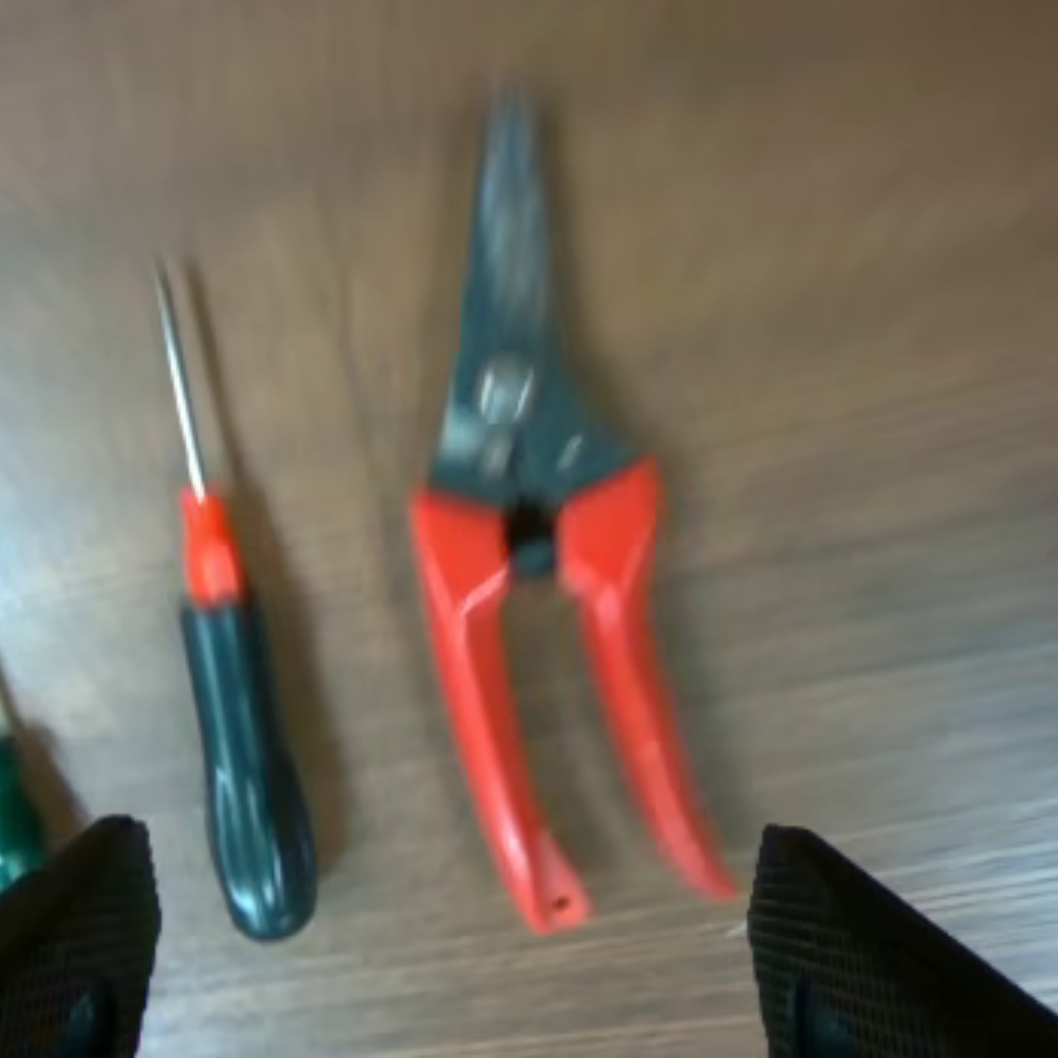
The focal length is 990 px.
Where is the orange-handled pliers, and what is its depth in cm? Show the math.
Position in the image: (538, 498)
Opposite edges: (415, 535), (655, 491)
Size in pixels = √((655 - 415)² + (535 - 491)²) = 244 px
Actual size ≈ 5.0 cm
Depth = focal length × actual size / size in pixels = 990 × 5.0 / 244 = 20.3 cm
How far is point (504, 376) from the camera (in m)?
0.201
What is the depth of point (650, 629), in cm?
21.6
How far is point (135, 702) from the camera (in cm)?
22.7
